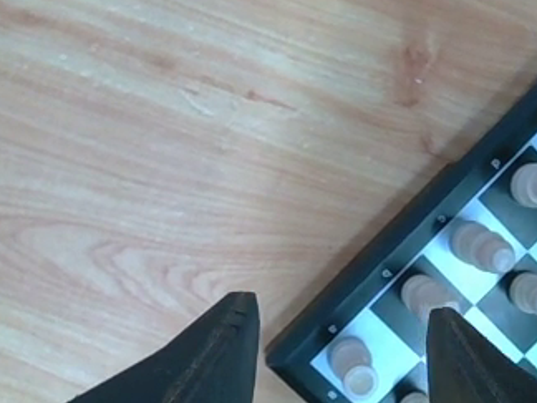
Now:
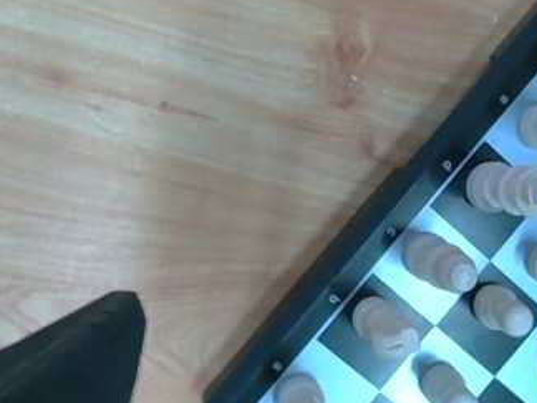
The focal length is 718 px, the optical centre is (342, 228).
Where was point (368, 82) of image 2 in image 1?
[431, 85]
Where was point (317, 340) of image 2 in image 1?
[369, 309]
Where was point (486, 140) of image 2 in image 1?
[532, 144]
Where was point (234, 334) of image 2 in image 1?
[296, 298]
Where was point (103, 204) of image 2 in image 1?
[192, 176]
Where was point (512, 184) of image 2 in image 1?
out of view
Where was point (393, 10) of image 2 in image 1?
[457, 23]
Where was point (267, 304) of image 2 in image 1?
[327, 275]
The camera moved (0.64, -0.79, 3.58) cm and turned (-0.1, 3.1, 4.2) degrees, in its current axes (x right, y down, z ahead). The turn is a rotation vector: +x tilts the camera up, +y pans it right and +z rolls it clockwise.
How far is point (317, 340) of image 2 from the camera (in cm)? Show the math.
Match in image 1: (369, 309)
Lens distortion: small
Corrected for the turn = (369, 309) rotated by (0.1, -3.1, -4.2) degrees = (336, 307)
Disparity in y = 307 - 340 = -33 px
Pixels from centre = 307 - 228 = 79 px
Depth = (focal length * move down - pixels from centre * move ahead) / disparity = (718 * (-0.79) - 79 * 3.58) / (-33) = (-567.22 - 282.82) / (-33) = -850.04 / (-33) = 25.8 cm
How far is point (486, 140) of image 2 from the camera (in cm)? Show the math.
Match in image 1: (532, 144)
Lens distortion: small
Corrected for the turn = (532, 144) rotated by (0.1, -3.1, -4.2) degrees = (484, 132)
Disparity in y = 132 - 140 = -8 px, too small to triangulate
Depth: about 26.0 cm
